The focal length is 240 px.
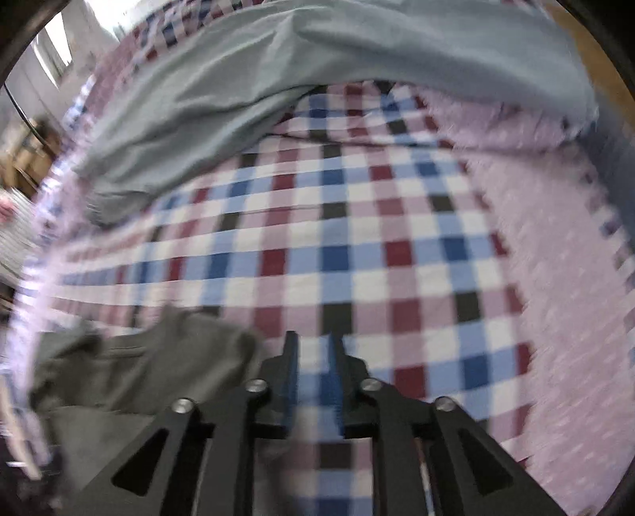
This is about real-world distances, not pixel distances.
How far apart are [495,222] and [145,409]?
0.35m

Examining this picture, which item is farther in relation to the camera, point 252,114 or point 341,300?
point 252,114

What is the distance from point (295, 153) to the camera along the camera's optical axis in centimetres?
26.1

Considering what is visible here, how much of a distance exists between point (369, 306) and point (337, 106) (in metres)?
0.27

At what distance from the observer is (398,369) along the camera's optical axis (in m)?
0.15

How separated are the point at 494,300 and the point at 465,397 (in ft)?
0.25

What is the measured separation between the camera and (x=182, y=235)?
0.746 ft

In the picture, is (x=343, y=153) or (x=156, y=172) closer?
(x=343, y=153)

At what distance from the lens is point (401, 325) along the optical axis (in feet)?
0.53

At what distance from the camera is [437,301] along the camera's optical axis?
0.16 metres

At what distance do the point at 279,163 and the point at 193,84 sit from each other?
222mm

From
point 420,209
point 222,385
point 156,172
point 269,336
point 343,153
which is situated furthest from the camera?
point 156,172

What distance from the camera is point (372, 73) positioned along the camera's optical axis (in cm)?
24.3

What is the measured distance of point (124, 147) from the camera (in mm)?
275

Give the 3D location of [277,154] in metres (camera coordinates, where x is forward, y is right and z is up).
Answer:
(0.265, -0.043, 0.145)

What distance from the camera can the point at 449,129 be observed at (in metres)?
0.23

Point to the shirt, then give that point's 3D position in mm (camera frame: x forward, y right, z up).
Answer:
[139, 369], at (166, -155, -84)

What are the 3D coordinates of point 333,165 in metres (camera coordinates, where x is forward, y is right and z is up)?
(0.242, 0.021, 0.118)
